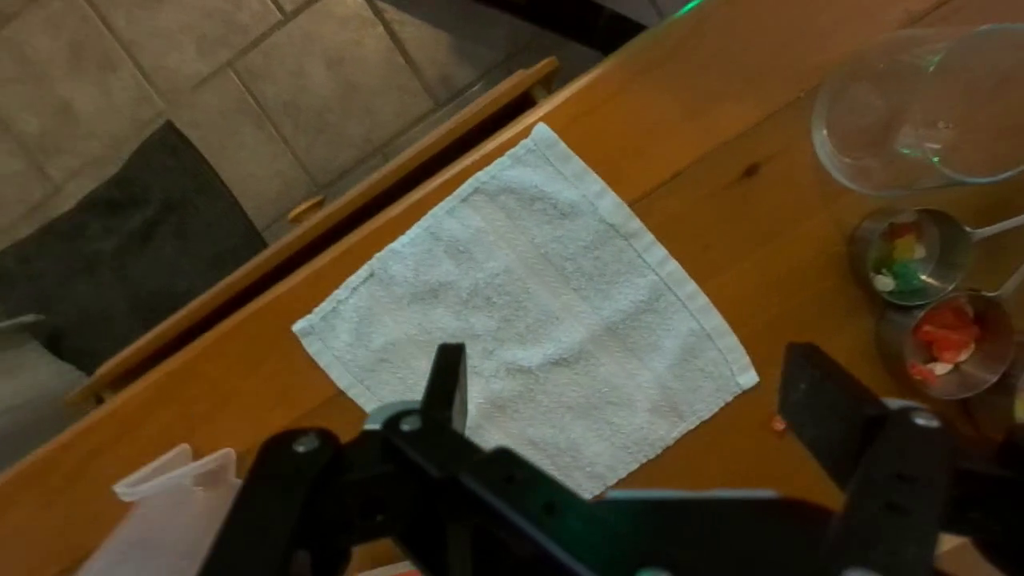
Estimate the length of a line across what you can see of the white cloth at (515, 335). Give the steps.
Actual size ≈ 23.2 cm
Edges: (421, 220), (628, 472)
Size in the image = √((628 - 421)² + (472 - 220)²) = 326 px
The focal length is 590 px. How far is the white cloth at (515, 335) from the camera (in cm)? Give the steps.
Depth = focal length · actual size / size in the image = 590 · 23.2 / 326 = 42.0 cm
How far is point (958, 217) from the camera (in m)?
0.386
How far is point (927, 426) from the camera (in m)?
0.114
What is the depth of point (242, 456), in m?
0.426
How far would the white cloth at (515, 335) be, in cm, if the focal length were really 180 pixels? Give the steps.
Depth = focal length · actual size / size in the image = 180 · 23.2 / 326 = 12.8 cm
